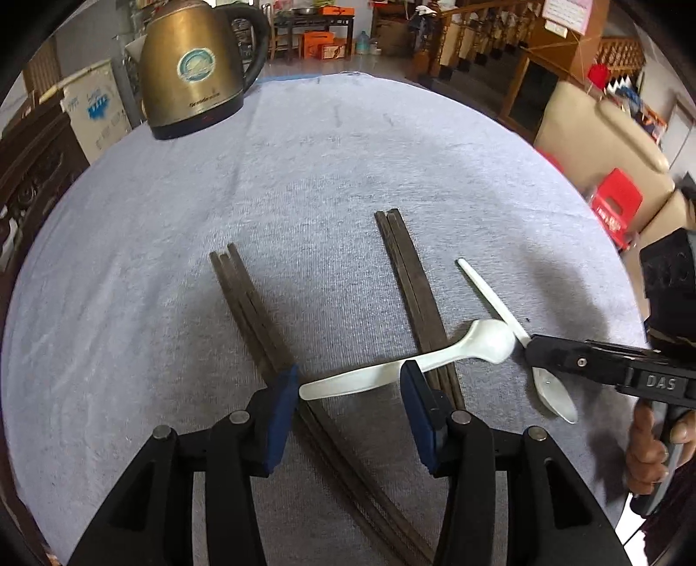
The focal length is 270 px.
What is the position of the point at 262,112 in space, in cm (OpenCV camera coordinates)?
(-12.7, -28.0, 31.3)

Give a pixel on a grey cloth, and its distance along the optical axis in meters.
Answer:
(331, 174), 0.238 meters

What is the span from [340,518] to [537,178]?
0.447 metres

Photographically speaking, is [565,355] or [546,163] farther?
[546,163]

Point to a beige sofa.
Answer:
[596,135]

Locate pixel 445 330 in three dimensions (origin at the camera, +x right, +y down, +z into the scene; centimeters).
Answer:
(6.6, 2.1, 16.9)

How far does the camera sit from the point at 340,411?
14.2 cm

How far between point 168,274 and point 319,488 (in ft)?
0.608

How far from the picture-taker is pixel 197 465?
0.206 ft

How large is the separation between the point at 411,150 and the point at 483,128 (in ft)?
0.682

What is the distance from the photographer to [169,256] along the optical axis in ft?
0.605

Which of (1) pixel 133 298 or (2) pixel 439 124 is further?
(2) pixel 439 124

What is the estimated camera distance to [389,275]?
0.187 meters

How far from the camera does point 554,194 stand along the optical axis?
27.5cm

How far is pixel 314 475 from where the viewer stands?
0.124m

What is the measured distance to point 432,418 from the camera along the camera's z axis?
0.079 meters

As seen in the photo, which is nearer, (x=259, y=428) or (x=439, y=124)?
(x=259, y=428)

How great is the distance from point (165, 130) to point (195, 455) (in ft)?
1.430

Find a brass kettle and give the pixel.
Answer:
(192, 65)

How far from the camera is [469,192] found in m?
0.243
